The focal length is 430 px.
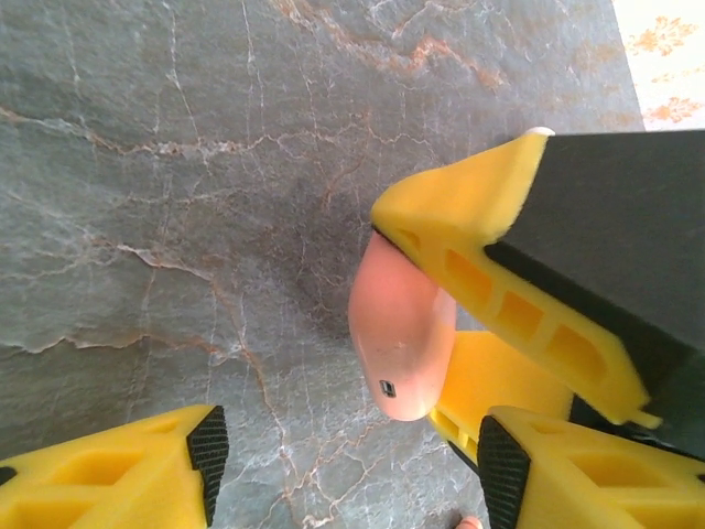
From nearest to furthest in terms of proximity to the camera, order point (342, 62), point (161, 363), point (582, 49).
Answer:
point (161, 363) → point (342, 62) → point (582, 49)

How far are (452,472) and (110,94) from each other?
20.6cm

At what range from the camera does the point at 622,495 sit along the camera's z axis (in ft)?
0.20

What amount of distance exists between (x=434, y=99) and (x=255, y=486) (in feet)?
0.54

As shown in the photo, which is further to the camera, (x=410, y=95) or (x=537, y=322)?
(x=410, y=95)

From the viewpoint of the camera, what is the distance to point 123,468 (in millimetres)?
69

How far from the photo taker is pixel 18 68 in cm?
8.0

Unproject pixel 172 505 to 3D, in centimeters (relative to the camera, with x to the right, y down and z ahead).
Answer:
(-2.8, 3.8, 6.8)

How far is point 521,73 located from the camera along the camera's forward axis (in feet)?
0.86

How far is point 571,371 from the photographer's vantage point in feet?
0.25

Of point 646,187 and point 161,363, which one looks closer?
point 646,187

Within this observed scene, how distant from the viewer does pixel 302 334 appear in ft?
0.44

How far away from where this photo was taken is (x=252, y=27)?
4.65 inches

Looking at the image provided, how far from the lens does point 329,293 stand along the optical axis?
0.14m

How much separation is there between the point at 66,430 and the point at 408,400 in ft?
0.26

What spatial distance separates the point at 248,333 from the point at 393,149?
0.09 meters

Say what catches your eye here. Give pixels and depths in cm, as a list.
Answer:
- case (399, 325): 10.0 cm

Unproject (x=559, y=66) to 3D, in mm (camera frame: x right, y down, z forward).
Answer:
(155, -145, 314)
